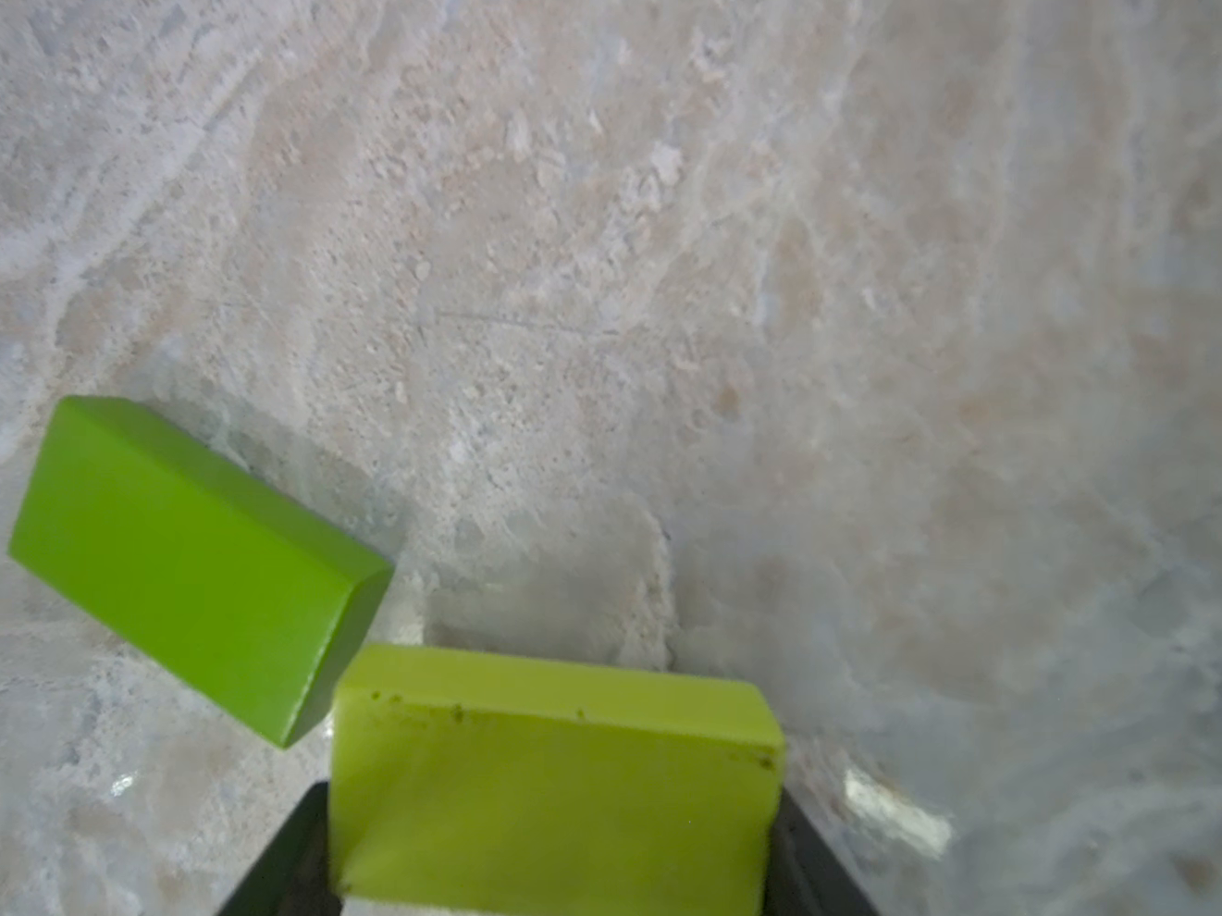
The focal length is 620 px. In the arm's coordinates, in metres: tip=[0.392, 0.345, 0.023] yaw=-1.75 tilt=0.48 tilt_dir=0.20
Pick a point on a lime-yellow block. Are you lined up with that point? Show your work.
Lime-yellow block: pixel (554, 798)
Spot straight below the gripper: (554, 813)
Error right in the picture ≈ 0.004 m
Error up in the picture ≈ 0.014 m
Picture right, in the arm's axes = (cos(yaw), sin(yaw)) = (cos(-1.75), sin(-1.75)) = (-0.178, -0.984)
Picture up, in the arm's axes = (-sin(yaw), cos(yaw)) = (0.984, -0.178)
Move = error right × picture right + error up × picture up = 0.004 × (-0.178, -0.984) + 0.014 × (0.984, -0.178) = (0.013, -0.006) m
New position = tip + move = (0.392, 0.345) + (0.013, -0.006) = (0.405, 0.339) m
Length of the move = √(0.013² + (-0.006)²) = 0.014 m
Lined up (within 0.02 m)? 0.014 < 0.02, so yes
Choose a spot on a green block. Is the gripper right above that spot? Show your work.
Green block: pixel (193, 566)
Spot straight below the gripper: (554, 813)
Error right in the picture ≈ -0.059 m
Error up in the picture ≈ 0.034 m
Picture right, in the arm's axes = (cos(yaw), sin(yaw)) = (cos(-1.75), sin(-1.75)) = (-0.178, -0.984)
Picture up, in the arm's axes = (-sin(yaw), cos(yaw)) = (0.984, -0.178)
Move = error right × picture right + error up × picture up = -0.059 × (-0.178, -0.984) + 0.034 × (0.984, -0.178) = (0.044, 0.052) m
New position = tip + move = (0.392, 0.345) + (0.044, 0.052) = (0.436, 0.397) m
Length of the move = √(0.044² + 0.052²) = 0.068 m
Lined up (within 0.02 m)? 0.068 ≥ 0.02, so no
